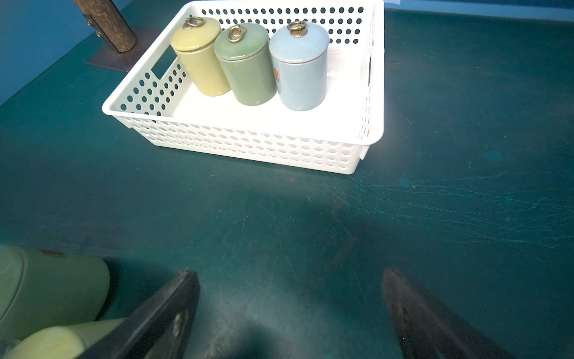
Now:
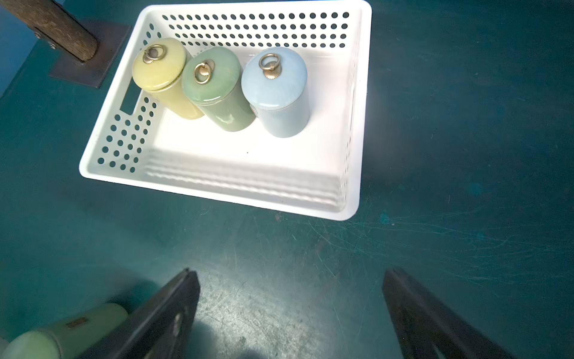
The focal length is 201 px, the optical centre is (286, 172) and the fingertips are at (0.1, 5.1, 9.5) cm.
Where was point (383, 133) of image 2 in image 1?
[396, 109]
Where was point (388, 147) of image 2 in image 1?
[402, 120]
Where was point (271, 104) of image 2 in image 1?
[295, 59]
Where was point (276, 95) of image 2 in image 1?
[301, 49]
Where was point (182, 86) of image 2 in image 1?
[214, 49]
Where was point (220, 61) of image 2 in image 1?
[252, 28]
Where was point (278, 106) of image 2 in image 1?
[302, 61]
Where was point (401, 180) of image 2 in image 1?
[419, 147]
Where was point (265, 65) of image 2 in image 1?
[293, 26]
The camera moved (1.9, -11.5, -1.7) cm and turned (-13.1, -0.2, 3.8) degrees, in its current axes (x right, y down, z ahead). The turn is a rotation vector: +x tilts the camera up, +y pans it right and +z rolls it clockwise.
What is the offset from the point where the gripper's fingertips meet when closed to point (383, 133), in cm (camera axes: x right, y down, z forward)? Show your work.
Same point in image 1: (396, 109)
Lens distortion: small
Corrected for the turn = (396, 109) rotated by (13.1, 0.2, -3.8) degrees = (403, 45)
Shift in y = 45 - 133 = -88 px
Pixels from centre = 45 - 172 = -127 px
Depth = (focal length · move down - pixels from centre · move ahead) / shift = (201 · (-11.5) - (-127) · (-1.7)) / (-88) = (-2311.5 - 215.9) / (-88) = -2527.4 / (-88) = 28.7 cm
Right of the camera ≈ 13.9 cm
Down from the camera ≈ -5.1 cm
From the fingertips = (right, down, depth) - fingertips = (13.9, -5.1, 28.7) - (0.1, 5.1, 9.5) = (13.8, -10.2, 19.2) cm
Between the fingers? no
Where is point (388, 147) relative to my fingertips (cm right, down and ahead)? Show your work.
Same point in image 1: (402, 120)
Lens distortion: small
Corrected for the turn = (402, 120) rotated by (13.1, 0.2, -3.8) degrees = (409, 58)
Shift in y = 58 - 147 = -89 px
Pixels from centre = 58 - 172 = -114 px
Depth = (focal length · move down - pixels from centre · move ahead) / shift = (201 · (-11.5) - (-114) · (-1.7)) / (-89) = (-2311.5 - 193.8) / (-89) = -2505.3 / (-89) = 28.1 cm
Right of the camera ≈ 14.3 cm
Down from the camera ≈ -3.2 cm
From the fingertips = (right, down, depth) - fingertips = (14.3, -3.2, 28.1) - (0.1, 5.1, 9.5) = (14.2, -8.3, 18.6) cm
Between the fingers? no
